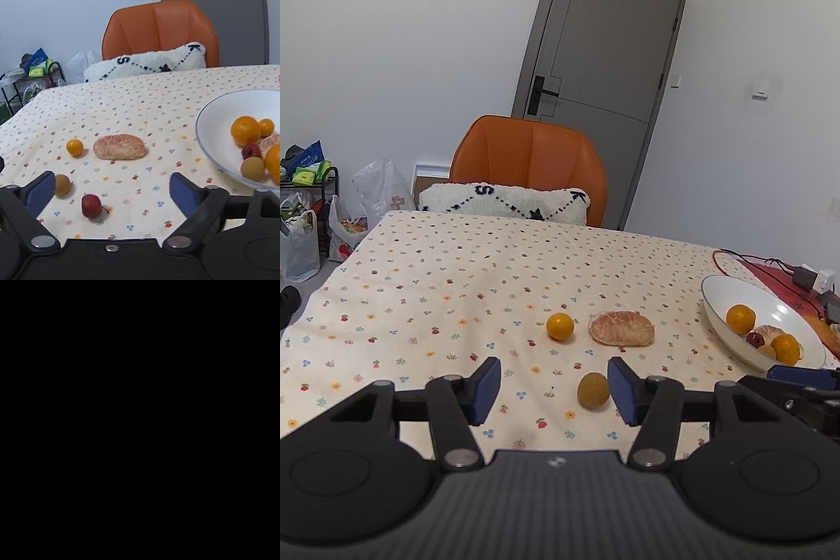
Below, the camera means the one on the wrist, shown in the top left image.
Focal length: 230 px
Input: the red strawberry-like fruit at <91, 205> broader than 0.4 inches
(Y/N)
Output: Y
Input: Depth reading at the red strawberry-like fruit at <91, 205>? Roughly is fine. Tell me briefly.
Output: Depth: 9 inches.
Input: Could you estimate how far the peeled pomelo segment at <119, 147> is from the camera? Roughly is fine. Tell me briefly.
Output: Maybe 12 inches.
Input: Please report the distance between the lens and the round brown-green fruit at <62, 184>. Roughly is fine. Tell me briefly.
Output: Roughly 10 inches from the viewpoint.
